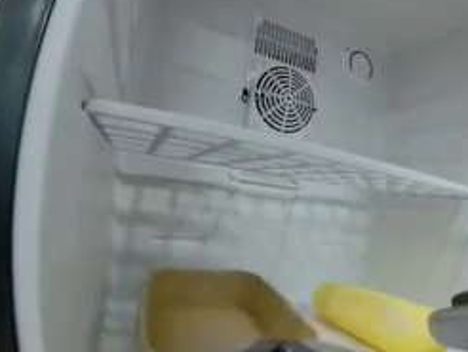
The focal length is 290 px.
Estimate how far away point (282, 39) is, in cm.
33.3
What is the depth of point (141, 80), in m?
0.264
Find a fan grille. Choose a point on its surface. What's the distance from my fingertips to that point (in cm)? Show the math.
Where the fingertips would meet: pixel (292, 330), depth ≈ 11.0 cm
Fan grille: pixel (284, 96), depth ≈ 33.7 cm
Ahead = object depth - fingertip depth = 33.7 - 11.0 = 22.7 cm
Right of the fingertips ≈ 0.6 cm
Down from the fingertips ≈ -17.9 cm
Straight-line distance = √(ahead² + right² + down²) = √(22.7² + 0.6² + (-17.9)²) = 28.9 cm
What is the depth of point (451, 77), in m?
0.319
